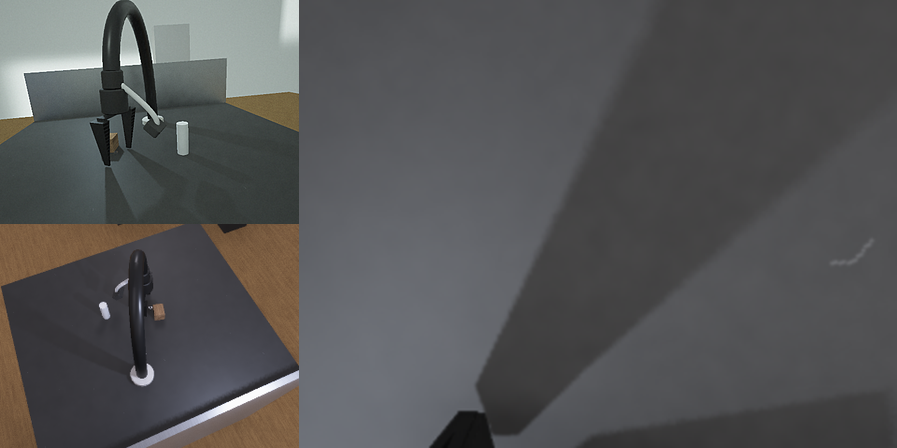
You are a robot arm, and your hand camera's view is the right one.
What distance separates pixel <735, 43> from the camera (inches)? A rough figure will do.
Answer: 3 in
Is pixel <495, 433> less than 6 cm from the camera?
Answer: nope
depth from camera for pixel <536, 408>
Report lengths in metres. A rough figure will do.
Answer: 0.13 m
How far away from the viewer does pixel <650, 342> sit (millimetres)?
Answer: 113 mm
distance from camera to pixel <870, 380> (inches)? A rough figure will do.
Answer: 4 in
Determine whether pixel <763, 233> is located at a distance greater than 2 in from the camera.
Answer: yep
